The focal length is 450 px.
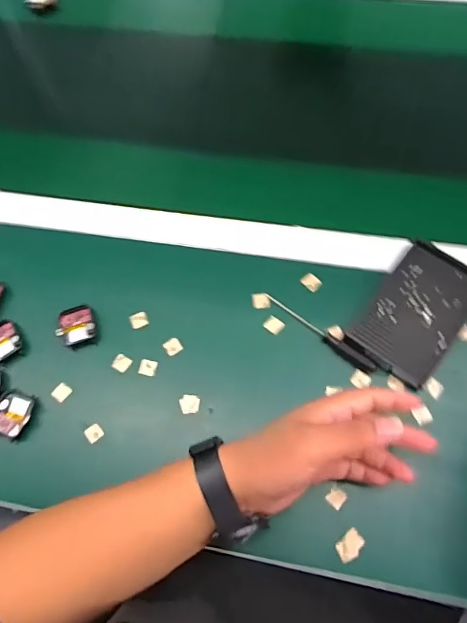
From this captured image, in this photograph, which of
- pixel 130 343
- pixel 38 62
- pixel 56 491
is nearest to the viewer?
pixel 56 491

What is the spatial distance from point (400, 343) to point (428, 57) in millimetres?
538

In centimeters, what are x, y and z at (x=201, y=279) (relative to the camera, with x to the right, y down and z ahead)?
(-3.6, -3.6, 50.7)

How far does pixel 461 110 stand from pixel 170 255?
1.734ft

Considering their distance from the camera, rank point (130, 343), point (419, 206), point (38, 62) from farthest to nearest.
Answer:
point (38, 62) > point (419, 206) > point (130, 343)

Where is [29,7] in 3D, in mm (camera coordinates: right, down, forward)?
(-316, -471, 700)

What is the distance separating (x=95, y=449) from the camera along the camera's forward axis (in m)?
0.443

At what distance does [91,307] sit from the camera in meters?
0.497

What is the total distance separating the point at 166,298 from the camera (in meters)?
0.502

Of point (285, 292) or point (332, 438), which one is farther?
point (285, 292)

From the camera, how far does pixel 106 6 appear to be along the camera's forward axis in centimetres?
69.5

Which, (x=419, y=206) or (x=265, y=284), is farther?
(x=419, y=206)

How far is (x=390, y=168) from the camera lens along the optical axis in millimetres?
790

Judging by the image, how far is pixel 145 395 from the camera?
461mm

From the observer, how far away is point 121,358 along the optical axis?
473mm

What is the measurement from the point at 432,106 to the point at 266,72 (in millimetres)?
286

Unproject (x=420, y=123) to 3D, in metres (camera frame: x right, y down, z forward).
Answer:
(0.310, -0.311, 0.749)

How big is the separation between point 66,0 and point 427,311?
0.708 m

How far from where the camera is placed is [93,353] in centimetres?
47.9

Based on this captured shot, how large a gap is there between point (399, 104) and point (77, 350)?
2.144 ft

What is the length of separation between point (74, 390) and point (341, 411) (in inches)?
10.90

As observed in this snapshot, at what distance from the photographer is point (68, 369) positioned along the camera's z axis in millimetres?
472

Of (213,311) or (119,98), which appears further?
(119,98)
